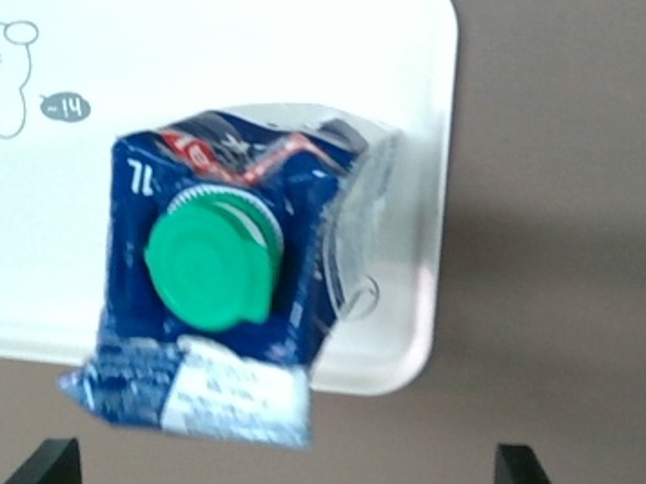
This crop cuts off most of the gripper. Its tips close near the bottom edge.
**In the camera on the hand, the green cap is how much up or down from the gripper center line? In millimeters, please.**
52 mm up

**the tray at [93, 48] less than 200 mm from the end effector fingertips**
No

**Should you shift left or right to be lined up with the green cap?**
Left

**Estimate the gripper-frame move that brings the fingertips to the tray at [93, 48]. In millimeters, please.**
116 mm left, 118 mm up and 214 mm forward

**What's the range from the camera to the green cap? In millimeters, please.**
153 mm

